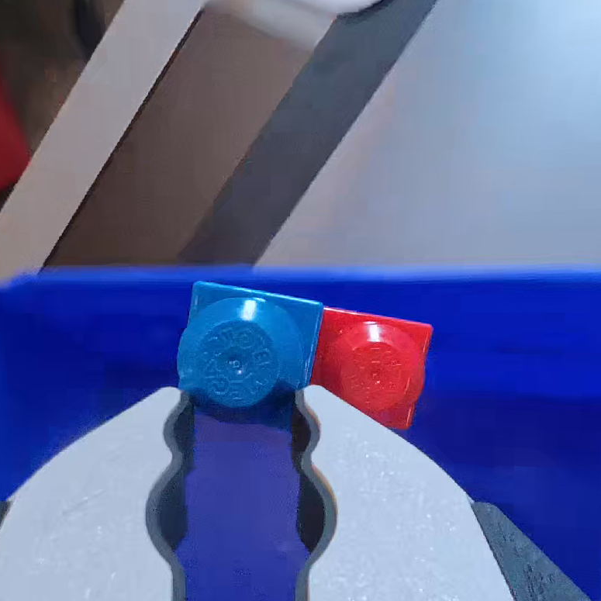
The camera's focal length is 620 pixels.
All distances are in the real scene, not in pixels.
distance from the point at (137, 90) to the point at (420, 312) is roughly 28.1 cm
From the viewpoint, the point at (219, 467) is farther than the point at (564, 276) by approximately 12.9 cm.
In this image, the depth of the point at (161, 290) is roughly 25.1 cm.
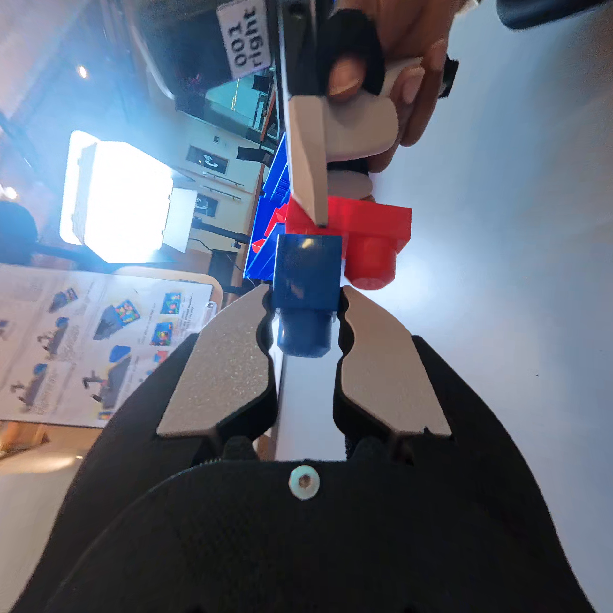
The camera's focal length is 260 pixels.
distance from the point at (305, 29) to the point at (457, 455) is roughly 16.8 cm
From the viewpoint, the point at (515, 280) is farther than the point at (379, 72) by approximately 2.1 cm.
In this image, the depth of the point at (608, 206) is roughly 11.9 cm.
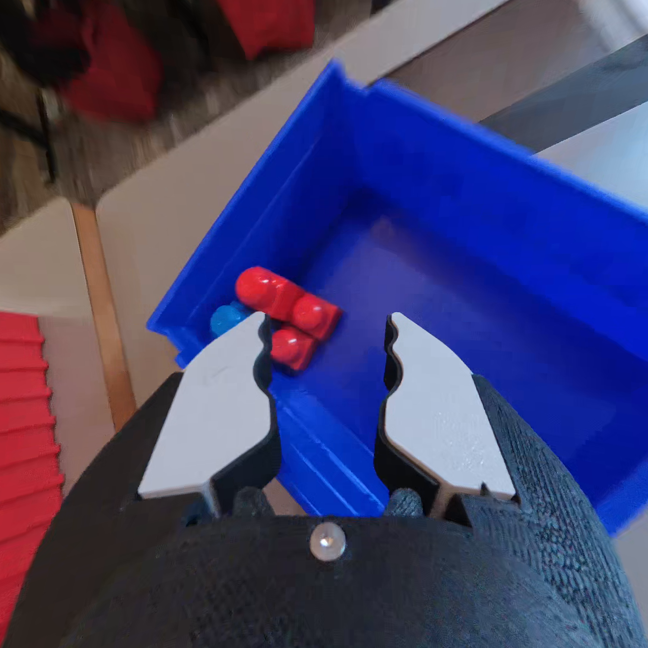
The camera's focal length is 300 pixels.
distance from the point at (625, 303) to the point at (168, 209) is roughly 41.7 cm
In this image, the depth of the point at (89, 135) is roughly 158.9 cm.
